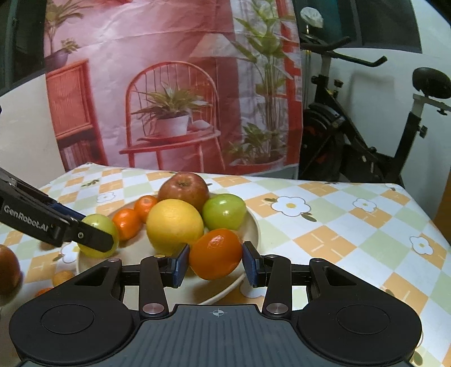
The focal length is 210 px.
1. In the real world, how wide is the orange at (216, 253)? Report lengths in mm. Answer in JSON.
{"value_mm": 36}
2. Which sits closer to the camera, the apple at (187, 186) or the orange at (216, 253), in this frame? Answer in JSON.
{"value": "orange"}
